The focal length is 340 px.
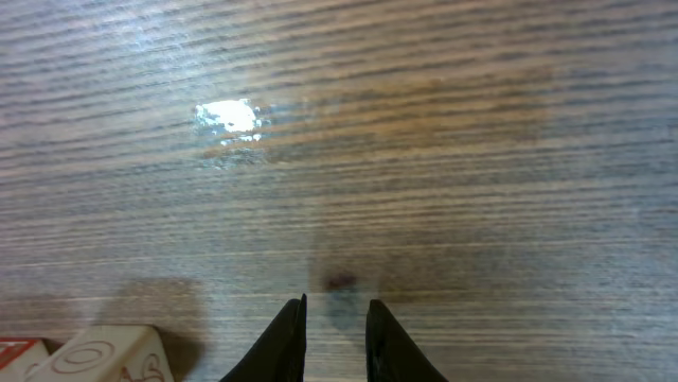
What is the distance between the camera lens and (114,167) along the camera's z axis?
0.105 metres

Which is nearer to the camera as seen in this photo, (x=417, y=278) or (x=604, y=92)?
(x=604, y=92)

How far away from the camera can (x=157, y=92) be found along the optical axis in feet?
0.315

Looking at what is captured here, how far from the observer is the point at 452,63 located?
3.24 inches

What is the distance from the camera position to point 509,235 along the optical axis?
92 millimetres

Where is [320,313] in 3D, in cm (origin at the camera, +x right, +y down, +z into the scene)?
(-0.5, 3.9, 10.9)

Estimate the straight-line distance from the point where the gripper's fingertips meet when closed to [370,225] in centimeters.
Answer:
2.7

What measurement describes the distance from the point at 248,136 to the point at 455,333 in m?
0.084

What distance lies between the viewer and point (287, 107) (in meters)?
0.092

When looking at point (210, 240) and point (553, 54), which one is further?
point (210, 240)

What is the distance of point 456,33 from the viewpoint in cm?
8.0

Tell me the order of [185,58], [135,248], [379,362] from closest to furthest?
1. [379,362]
2. [185,58]
3. [135,248]

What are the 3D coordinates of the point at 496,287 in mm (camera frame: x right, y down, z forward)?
(46, 28, 97)

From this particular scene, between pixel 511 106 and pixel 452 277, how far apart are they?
4.9 centimetres

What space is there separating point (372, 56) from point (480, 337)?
8.7 cm

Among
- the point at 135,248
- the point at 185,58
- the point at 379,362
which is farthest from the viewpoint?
the point at 135,248

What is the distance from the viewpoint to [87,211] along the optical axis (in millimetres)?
112

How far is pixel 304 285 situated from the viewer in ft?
0.351

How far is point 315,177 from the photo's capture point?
0.096 m

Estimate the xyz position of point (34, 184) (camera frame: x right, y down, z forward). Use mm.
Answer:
(-99, -2, 112)

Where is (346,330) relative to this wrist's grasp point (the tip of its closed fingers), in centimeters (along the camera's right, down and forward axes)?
(0.4, 1.0, 1.5)

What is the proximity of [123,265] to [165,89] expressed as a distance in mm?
63

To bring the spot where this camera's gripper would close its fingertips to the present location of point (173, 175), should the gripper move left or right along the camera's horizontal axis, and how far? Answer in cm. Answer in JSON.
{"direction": "left", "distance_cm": 4.9}

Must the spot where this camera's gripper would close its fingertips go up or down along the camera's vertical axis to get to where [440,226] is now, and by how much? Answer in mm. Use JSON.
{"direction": "up", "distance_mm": 25}

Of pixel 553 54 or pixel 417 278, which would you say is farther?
pixel 417 278

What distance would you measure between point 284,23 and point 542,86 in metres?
0.064
